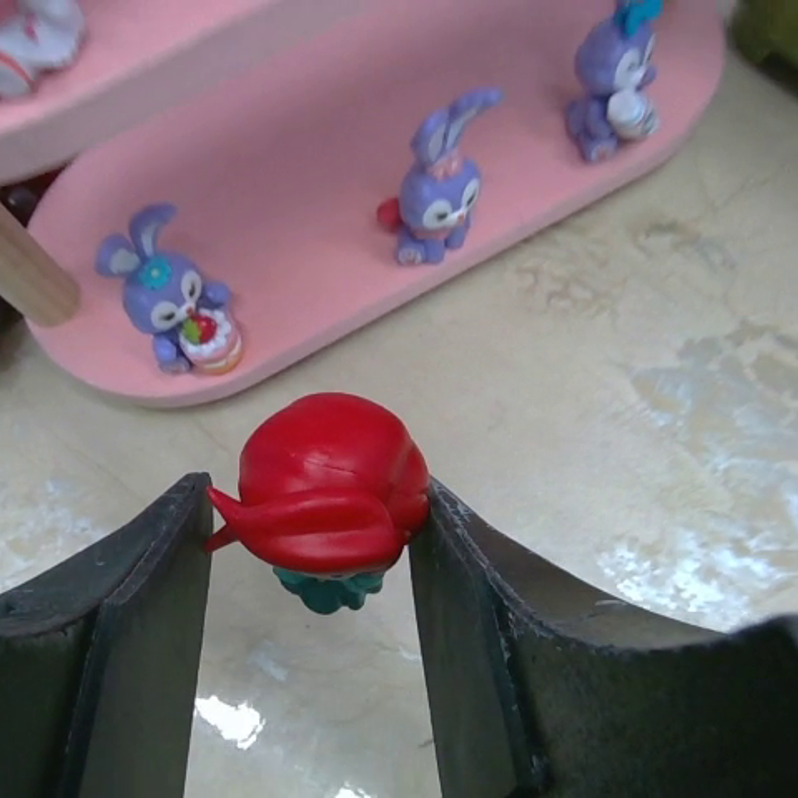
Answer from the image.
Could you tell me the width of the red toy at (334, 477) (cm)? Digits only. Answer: 3.2
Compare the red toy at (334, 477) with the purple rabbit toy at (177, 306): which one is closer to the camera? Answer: red toy
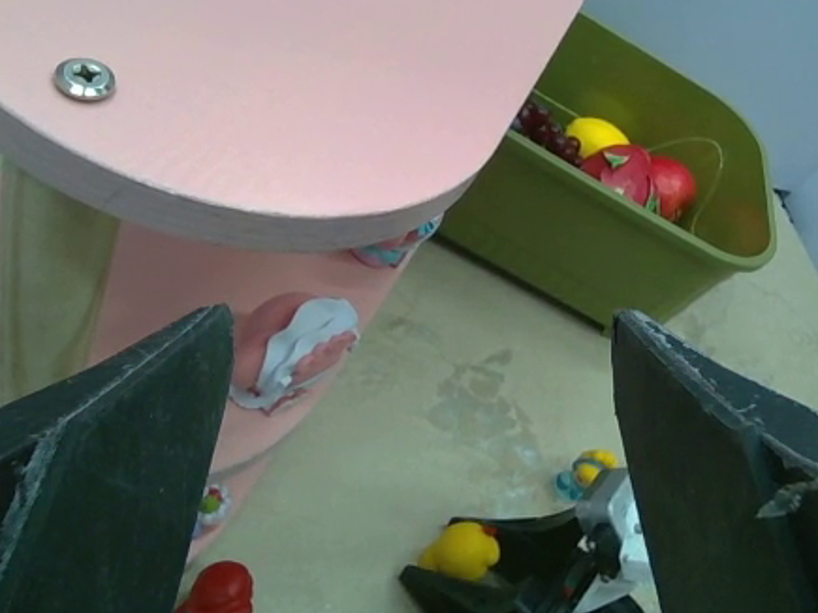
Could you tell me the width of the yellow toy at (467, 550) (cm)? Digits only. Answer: 4.1
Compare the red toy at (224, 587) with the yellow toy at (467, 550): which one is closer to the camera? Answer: red toy
